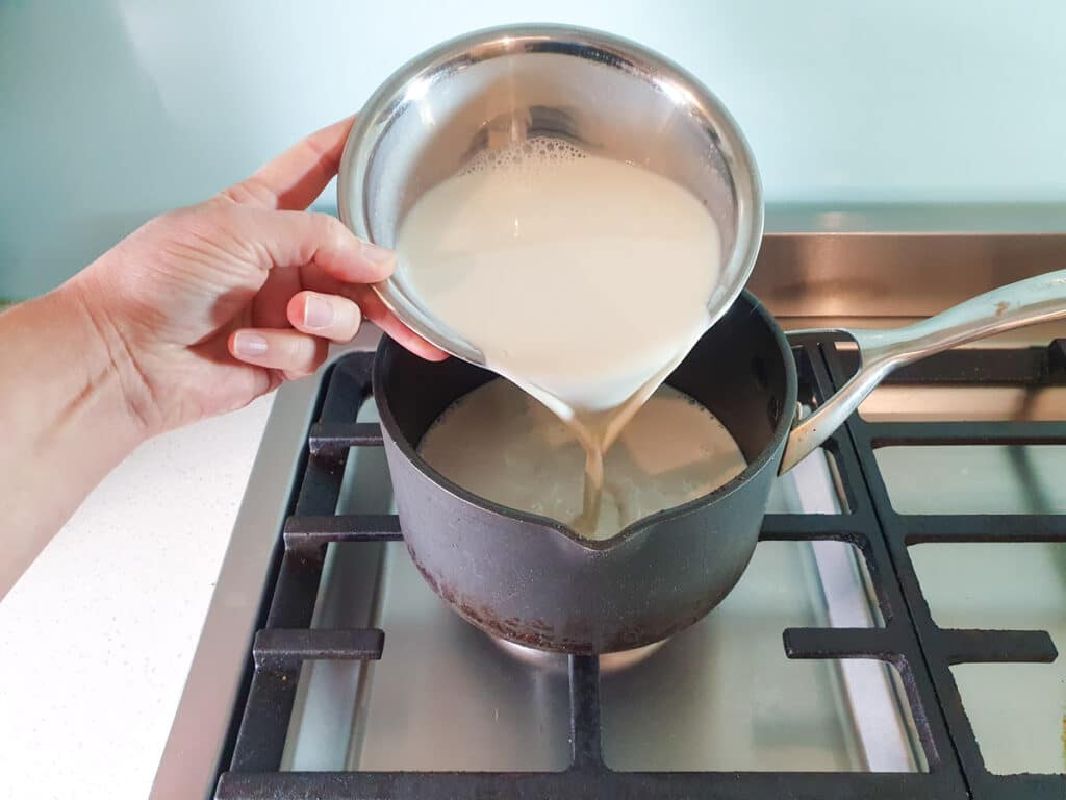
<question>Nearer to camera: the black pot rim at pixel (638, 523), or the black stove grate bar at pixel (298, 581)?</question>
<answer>The black pot rim.</answer>
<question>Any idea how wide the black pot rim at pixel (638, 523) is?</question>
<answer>144 millimeters.</answer>
